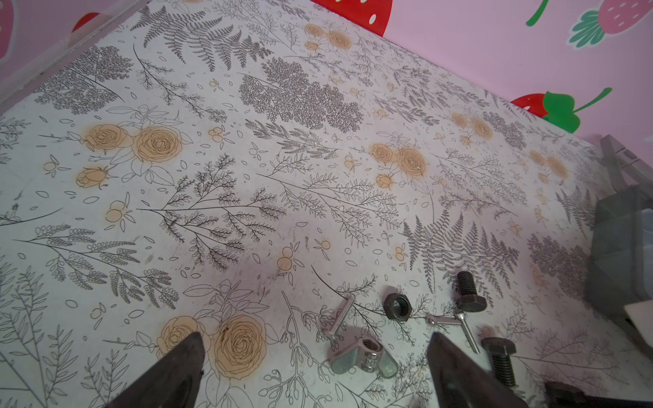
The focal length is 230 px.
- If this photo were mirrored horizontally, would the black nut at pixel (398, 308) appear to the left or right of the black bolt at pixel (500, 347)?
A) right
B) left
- A)
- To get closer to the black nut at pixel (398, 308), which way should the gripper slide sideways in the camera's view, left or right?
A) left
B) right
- B)
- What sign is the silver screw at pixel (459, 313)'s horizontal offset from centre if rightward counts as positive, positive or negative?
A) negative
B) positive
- B)
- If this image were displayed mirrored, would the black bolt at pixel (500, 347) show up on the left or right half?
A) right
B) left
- B)
